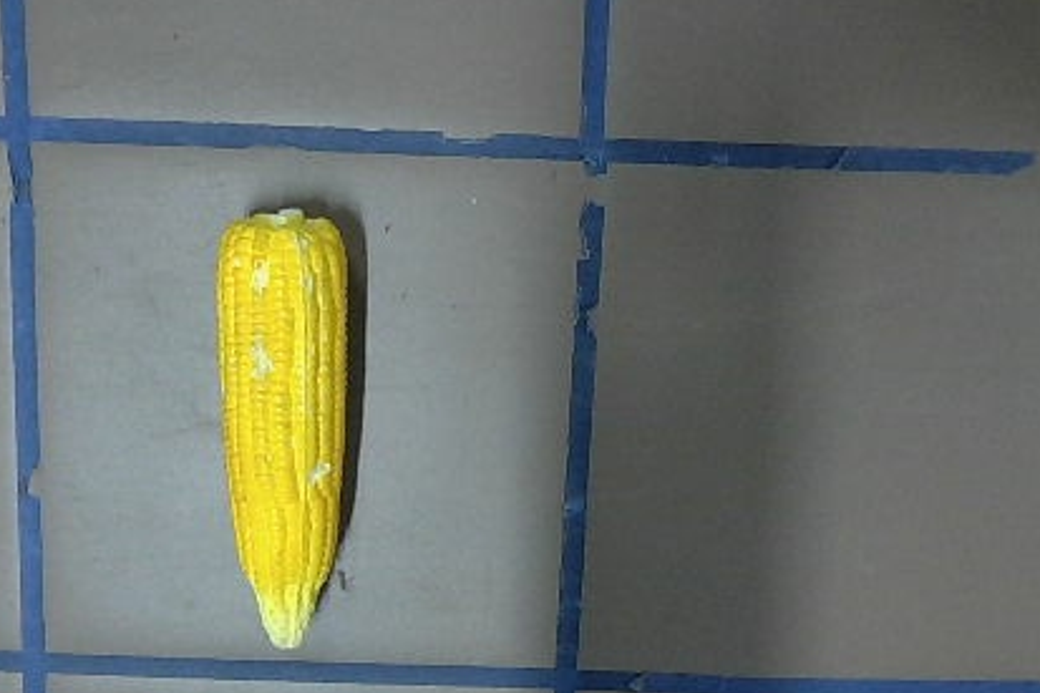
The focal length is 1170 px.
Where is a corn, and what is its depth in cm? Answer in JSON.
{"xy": [283, 263], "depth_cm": 44.5}
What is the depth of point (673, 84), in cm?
47.7
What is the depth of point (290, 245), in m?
0.446
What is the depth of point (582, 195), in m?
0.486
